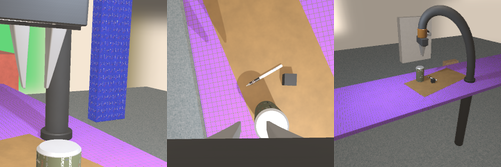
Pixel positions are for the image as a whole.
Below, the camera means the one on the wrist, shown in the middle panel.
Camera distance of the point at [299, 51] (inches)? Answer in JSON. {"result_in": 13.7}
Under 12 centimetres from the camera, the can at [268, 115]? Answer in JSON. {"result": false}
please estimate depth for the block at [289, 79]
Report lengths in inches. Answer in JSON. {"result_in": 12.5}
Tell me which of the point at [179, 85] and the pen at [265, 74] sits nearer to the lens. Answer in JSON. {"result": "pen at [265, 74]"}
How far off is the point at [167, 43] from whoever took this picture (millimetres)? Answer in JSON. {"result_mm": 1149}
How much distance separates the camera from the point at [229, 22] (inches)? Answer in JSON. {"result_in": 14.1}
